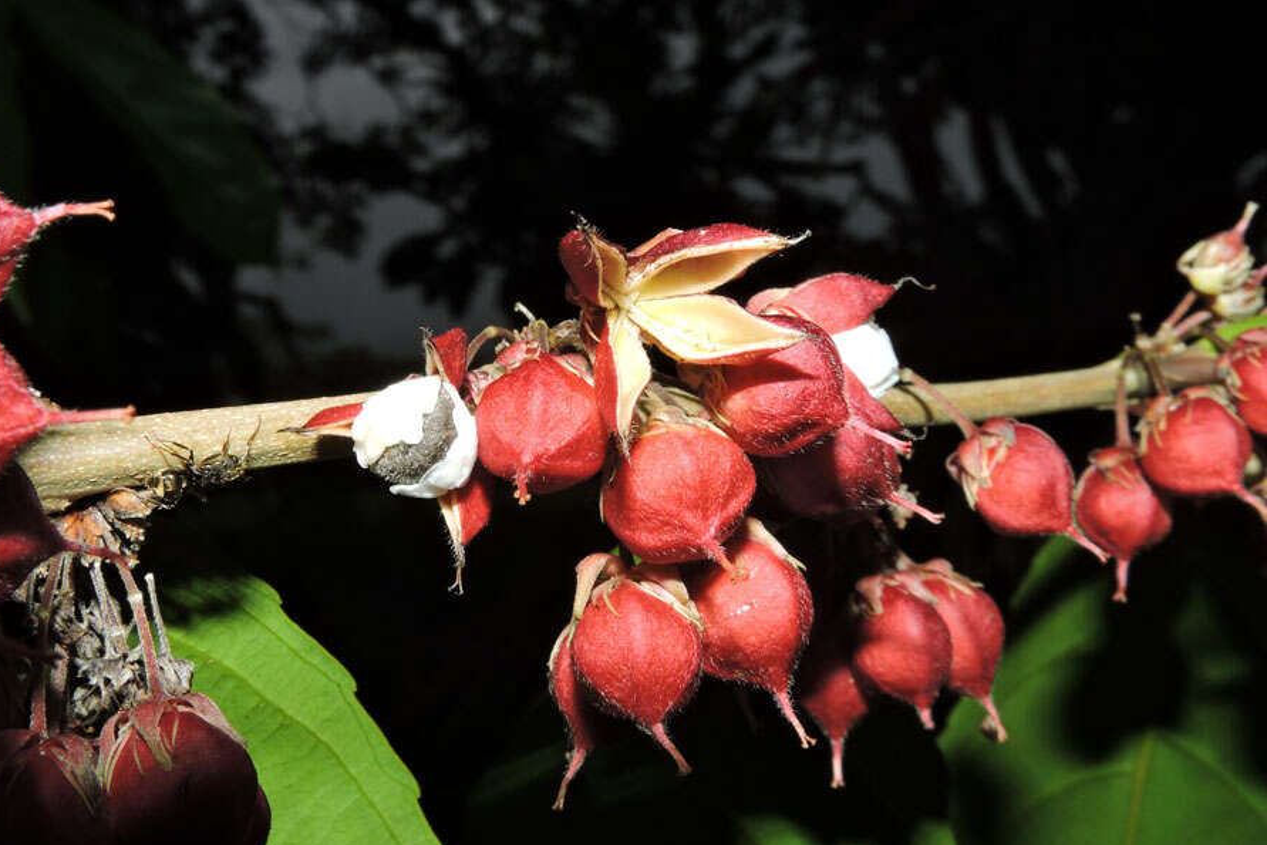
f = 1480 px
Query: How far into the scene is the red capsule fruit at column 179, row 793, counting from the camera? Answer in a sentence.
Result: The red capsule fruit at column 179, row 793 has a depth from the camera of 10 cm.
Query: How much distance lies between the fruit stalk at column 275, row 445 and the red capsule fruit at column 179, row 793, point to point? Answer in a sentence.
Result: The 3D distance between the fruit stalk at column 275, row 445 and the red capsule fruit at column 179, row 793 comes to 3 cm.
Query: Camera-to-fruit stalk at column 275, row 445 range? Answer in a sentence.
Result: Along the camera's viewing axis, the fruit stalk at column 275, row 445 is 12 cm out.
